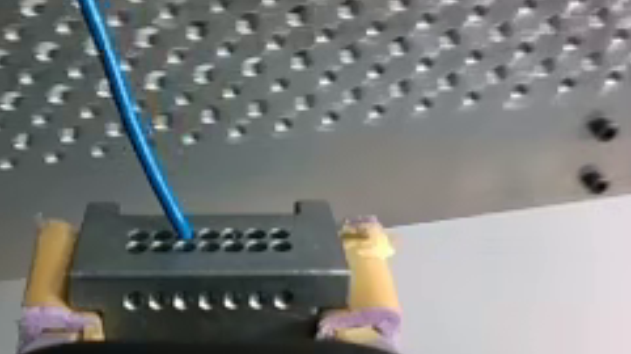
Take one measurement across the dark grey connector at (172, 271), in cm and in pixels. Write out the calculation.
Actual size ~ 4.0 cm
Edges: (69, 271), (346, 271)
Apparent size = 346 - 69 = 277 px
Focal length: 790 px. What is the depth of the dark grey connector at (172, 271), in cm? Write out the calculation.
Distance = focal length * actual size / apparent size = 790 * 4.0 / 277 = 11.4 cm
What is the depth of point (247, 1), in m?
0.297
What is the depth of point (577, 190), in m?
0.366
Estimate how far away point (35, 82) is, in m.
0.311
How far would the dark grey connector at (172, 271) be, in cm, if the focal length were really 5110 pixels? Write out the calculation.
Distance = focal length * actual size / apparent size = 5110 * 4.0 / 277 = 73.8 cm
